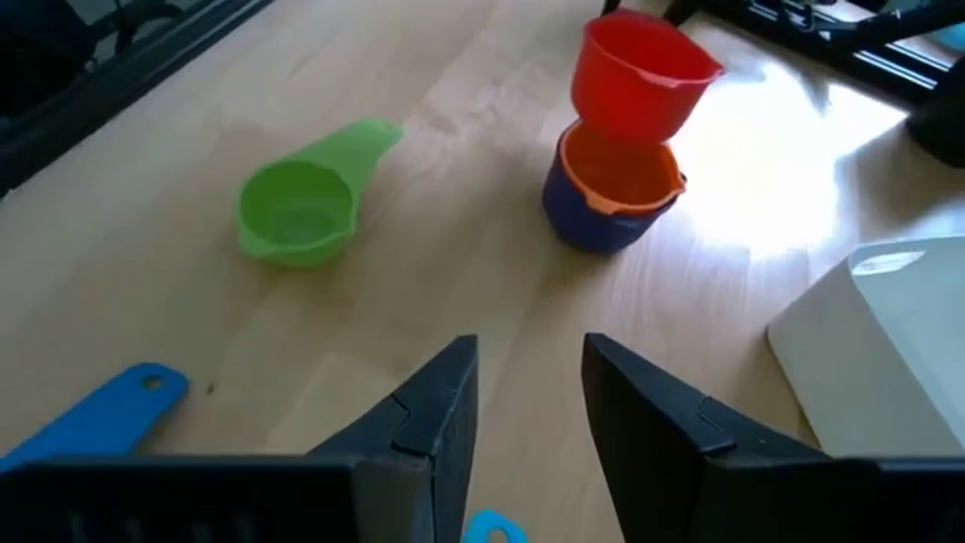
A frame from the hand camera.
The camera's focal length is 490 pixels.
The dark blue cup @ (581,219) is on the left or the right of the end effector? right
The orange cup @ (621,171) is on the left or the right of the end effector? right
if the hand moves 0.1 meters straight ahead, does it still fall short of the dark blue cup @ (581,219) yes
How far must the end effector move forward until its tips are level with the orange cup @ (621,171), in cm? 22.2
